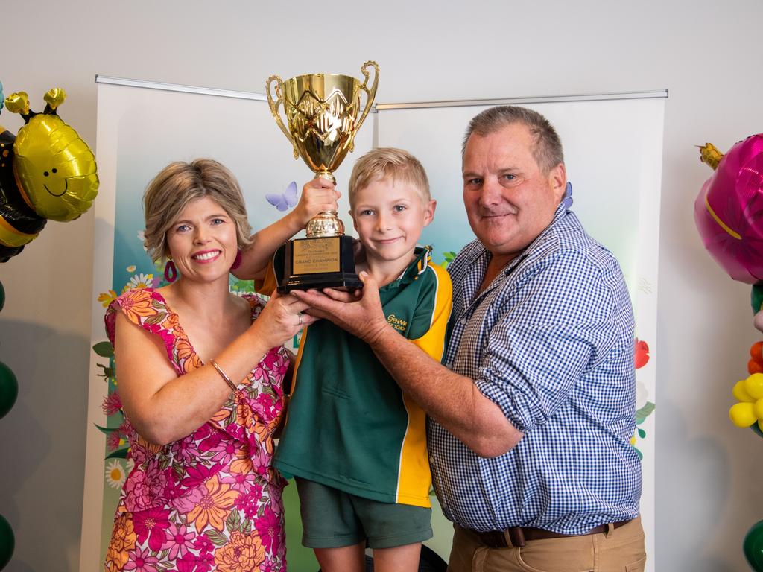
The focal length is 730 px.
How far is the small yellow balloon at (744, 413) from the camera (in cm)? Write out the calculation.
Edges: (729, 415), (756, 415)
Physical size ≈ 9.7 cm
Size in the image = 756 − 729 = 27 px
Depth = focal length × physical size / size in the image = 730 × 9.7 / 27 = 262.3 cm
